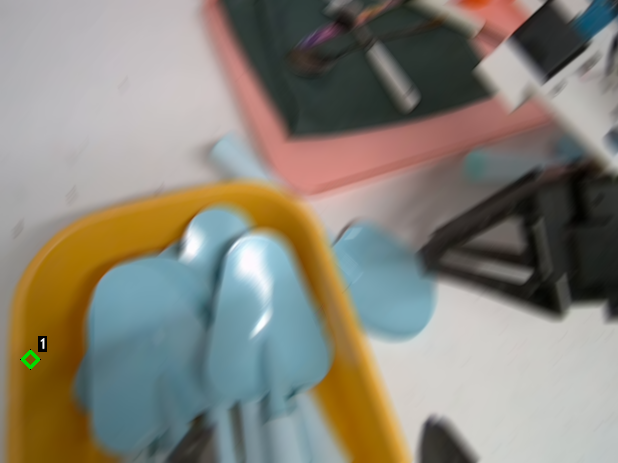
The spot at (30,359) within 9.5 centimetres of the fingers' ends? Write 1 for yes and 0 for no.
0
